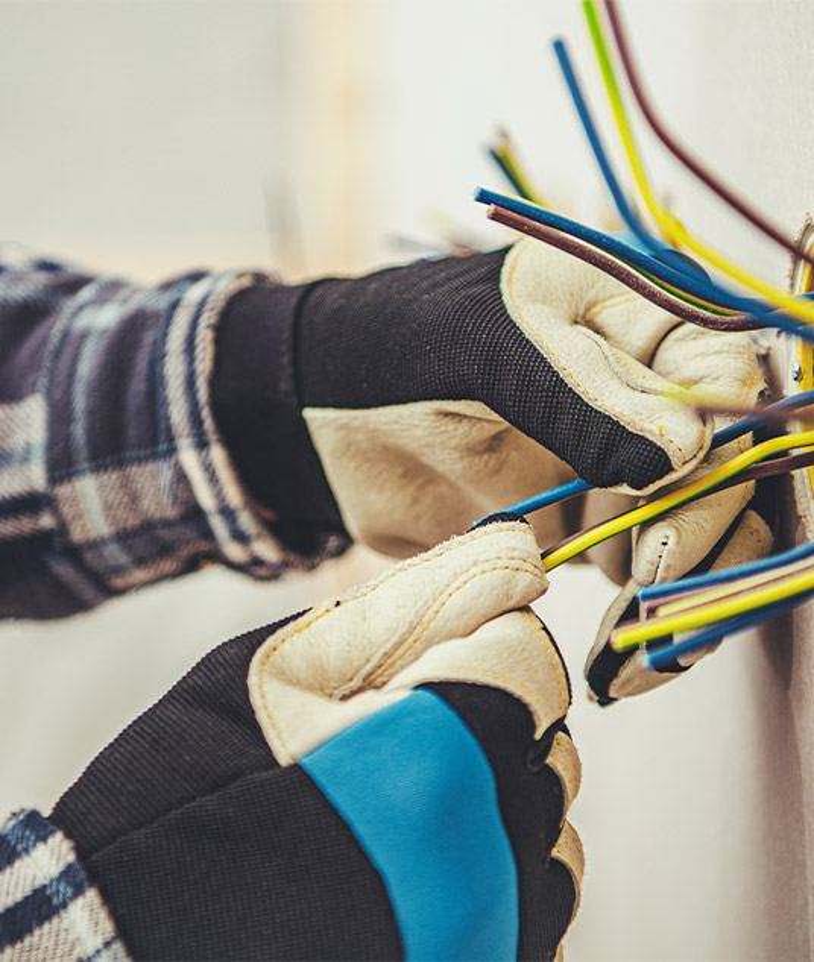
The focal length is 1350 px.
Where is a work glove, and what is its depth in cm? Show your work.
Position in the image: (498, 411)
Endpoints: (220, 357), (749, 489)
Size in the image = sqrt((749 - 220)^2 + (489 - 357)^2) = 545 px
Real size ≈ 17.9 cm
Distance from the camera = focal length * real size / size in the image = 1350 * 17.9 / 545 = 44.3 cm
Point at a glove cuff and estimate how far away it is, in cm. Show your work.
Position in the image: (271, 414)
Endpoints: (243, 290), (304, 554)
Size in the image = sqrt((304 - 243)^2 + (554 - 290)^2) = 271 px
Real size ≈ 11.0 cm
Distance from the camera = focal length * real size / size in the image = 1350 * 11.0 / 271 = 54.8 cm
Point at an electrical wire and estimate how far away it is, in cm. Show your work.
Position in the image: (646, 263)
Endpoints: (476, 190), (813, 336)
Size in the image = sqrt((813 - 476)^2 + (336 - 190)^2) = 367 px
Real size ≈ 10.5 cm
Distance from the camera = focal length * real size / size in the image = 1350 * 10.5 / 367 = 38.6 cm
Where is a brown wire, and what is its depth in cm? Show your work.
Position in the image: (623, 272)
Endpoints: (489, 208), (763, 326)
Size in the image = sqrt((763 - 489)^2 + (326 - 208)^2) = 298 px
Real size ≈ 8.6 cm
Distance from the camera = focal length * real size / size in the image = 1350 * 8.6 / 298 = 39.0 cm
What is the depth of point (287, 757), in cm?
37.3
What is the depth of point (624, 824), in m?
0.55
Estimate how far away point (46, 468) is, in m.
0.58
